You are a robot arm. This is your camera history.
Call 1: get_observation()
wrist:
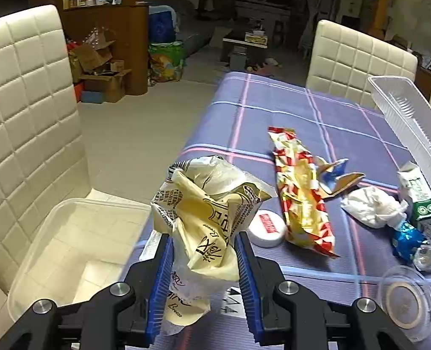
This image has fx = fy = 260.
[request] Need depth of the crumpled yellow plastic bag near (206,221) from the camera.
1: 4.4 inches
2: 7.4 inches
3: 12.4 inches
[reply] 1
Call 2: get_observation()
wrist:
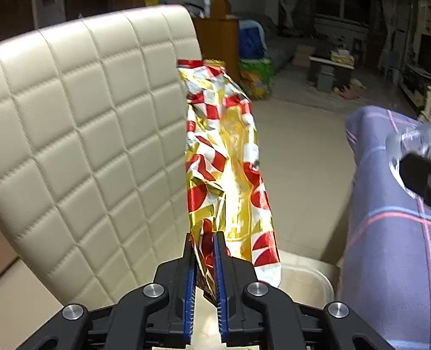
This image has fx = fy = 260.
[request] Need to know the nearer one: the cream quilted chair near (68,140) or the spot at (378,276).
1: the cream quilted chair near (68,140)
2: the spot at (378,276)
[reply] 2
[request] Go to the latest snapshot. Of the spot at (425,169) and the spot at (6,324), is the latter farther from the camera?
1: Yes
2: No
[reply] 1
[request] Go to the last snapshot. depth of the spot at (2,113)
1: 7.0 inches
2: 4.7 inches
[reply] 1
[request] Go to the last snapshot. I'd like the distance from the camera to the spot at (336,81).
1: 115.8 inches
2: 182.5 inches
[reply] 1
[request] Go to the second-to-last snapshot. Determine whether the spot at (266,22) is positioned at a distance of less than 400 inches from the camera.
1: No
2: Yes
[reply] 2
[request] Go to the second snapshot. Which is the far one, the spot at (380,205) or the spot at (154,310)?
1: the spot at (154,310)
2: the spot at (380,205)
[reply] 2
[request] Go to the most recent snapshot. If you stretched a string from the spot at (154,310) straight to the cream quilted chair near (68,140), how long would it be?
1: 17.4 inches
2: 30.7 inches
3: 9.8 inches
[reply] 3
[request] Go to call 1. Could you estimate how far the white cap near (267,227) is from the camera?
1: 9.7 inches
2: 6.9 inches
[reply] 1
